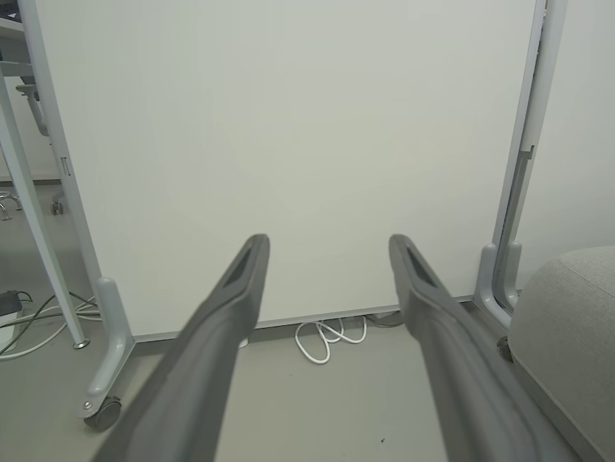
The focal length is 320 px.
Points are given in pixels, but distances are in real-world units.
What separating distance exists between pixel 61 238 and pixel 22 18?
1.270 meters

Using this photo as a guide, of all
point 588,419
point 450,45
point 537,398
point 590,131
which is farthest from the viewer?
point 590,131

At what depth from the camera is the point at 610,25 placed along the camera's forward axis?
600 mm

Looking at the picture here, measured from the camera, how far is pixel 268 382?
0.737 metres

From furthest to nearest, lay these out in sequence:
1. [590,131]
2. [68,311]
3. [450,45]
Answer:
[68,311] > [590,131] > [450,45]

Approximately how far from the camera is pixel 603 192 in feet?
2.519

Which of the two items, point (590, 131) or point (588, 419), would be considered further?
point (590, 131)

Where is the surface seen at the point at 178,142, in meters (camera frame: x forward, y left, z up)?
(0.638, 0.255, 0.176)

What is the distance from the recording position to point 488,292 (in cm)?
84.1

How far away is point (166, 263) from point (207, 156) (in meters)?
0.265

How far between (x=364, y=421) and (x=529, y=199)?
2.214 ft

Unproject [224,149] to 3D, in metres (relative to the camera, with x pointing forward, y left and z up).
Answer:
(0.649, 0.168, 0.167)

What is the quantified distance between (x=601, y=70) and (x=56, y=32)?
113.8 cm

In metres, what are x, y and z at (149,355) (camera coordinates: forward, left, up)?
(0.838, 0.402, -0.319)

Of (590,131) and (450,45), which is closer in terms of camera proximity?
(450,45)

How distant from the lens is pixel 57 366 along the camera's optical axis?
2.714 ft

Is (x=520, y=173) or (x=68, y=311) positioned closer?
(x=520, y=173)

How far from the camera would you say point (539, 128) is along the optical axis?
685 millimetres

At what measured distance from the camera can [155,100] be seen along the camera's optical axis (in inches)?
23.81

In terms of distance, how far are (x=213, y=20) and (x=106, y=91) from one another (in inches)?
9.31

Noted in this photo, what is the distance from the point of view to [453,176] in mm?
716

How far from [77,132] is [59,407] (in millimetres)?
590

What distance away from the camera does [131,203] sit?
2.215 feet
